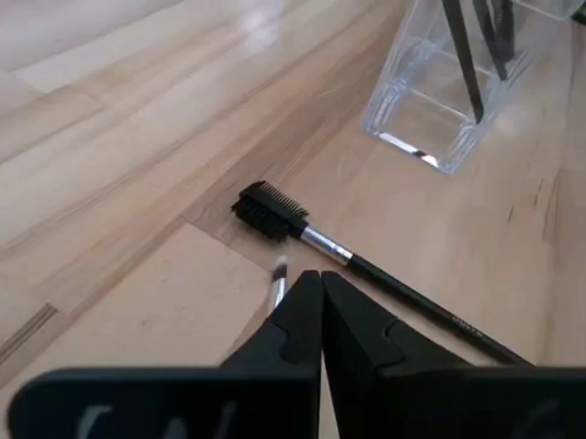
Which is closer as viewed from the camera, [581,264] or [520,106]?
[581,264]

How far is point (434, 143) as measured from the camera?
0.214 m

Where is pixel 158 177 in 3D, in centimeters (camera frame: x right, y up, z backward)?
(-5.5, 1.7, -16.0)

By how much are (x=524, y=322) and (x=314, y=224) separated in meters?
0.088

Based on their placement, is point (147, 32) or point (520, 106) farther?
point (520, 106)

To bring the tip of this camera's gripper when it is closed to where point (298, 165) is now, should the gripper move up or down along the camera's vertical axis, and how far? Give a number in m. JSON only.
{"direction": "up", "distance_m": 0.045}

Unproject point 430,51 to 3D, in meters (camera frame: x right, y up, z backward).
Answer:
(0.095, 0.116, -0.276)

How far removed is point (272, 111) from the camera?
0.203m

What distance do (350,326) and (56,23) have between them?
0.236 metres

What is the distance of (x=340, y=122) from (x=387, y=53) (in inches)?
3.82

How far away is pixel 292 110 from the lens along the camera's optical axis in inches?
8.16

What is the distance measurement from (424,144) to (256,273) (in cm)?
12.4

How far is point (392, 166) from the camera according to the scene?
194 millimetres

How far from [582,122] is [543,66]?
7.3 cm

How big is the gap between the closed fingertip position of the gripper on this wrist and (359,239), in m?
0.056

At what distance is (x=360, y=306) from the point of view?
82 millimetres

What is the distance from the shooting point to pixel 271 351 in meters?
0.063

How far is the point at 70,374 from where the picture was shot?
35mm

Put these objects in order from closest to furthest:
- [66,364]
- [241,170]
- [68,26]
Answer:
[66,364]
[241,170]
[68,26]

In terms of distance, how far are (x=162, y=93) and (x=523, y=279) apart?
0.606ft

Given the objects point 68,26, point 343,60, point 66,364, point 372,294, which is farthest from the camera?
point 343,60

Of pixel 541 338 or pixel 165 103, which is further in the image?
pixel 165 103

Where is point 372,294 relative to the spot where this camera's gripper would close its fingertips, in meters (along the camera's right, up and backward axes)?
(0.021, -0.007, -0.035)

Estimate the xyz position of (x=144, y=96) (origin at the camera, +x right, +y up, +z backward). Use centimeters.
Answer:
(-7.2, 5.9, -19.0)

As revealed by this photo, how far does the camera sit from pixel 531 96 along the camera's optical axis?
0.273 metres

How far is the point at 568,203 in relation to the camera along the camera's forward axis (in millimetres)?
205

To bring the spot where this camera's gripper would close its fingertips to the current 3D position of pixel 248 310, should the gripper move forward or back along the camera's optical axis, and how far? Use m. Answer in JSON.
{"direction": "forward", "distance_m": 0.022}
